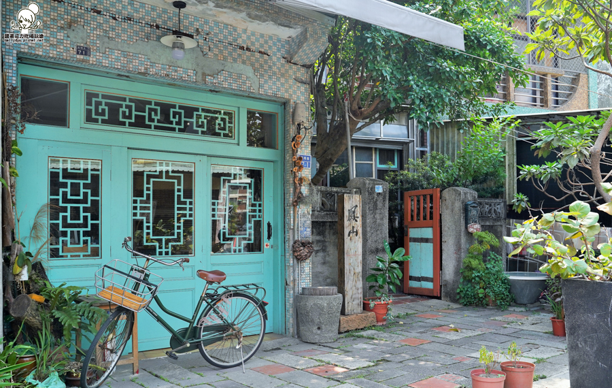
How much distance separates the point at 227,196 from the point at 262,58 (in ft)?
5.88

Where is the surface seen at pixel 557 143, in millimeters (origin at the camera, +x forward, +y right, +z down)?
(5766, 2924, -580)

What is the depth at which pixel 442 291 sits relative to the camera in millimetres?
9344

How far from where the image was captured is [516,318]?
769 centimetres

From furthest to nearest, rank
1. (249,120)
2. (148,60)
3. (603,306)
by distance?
(249,120) → (148,60) → (603,306)

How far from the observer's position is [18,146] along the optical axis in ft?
15.4

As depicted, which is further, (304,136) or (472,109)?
(472,109)

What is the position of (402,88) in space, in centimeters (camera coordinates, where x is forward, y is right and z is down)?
(778, 151, -164)

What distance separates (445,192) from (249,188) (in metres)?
4.46

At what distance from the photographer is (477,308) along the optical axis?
28.2 ft

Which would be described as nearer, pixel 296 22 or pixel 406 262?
pixel 296 22

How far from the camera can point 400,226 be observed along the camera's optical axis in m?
11.3

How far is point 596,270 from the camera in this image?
4043mm

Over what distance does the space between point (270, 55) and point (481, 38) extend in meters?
3.31

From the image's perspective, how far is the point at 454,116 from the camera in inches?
371

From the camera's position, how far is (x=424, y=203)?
9961 millimetres

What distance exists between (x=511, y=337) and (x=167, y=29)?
5629 millimetres

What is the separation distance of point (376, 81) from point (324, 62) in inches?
46.6

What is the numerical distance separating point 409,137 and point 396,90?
20.2 feet

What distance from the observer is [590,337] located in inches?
157

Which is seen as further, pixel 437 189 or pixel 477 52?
pixel 437 189

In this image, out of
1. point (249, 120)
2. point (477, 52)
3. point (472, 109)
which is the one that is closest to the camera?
point (249, 120)

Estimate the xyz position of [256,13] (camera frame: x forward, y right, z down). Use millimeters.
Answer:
(5762, -580, -2094)
